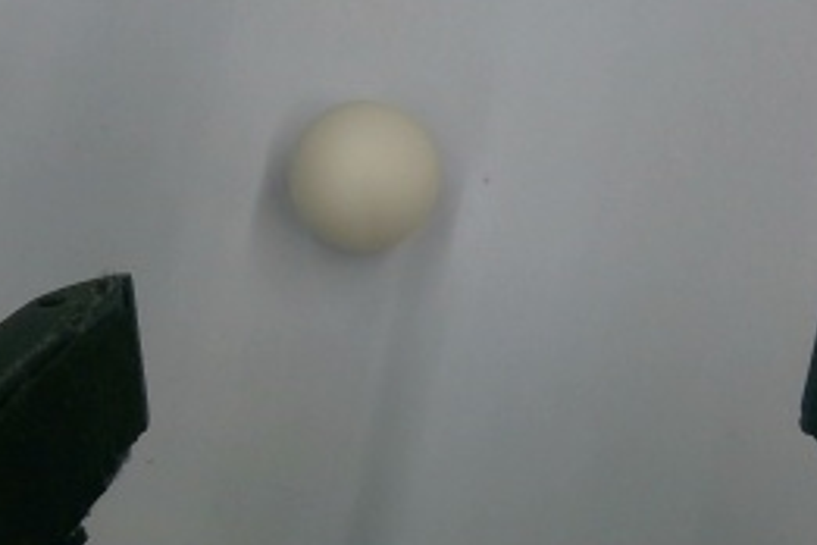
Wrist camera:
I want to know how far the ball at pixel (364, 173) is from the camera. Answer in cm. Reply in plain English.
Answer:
The distance from the camera to the ball at pixel (364, 173) is 17.0 cm.
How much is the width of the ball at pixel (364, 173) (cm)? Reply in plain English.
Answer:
The width of the ball at pixel (364, 173) is 4.1 cm.
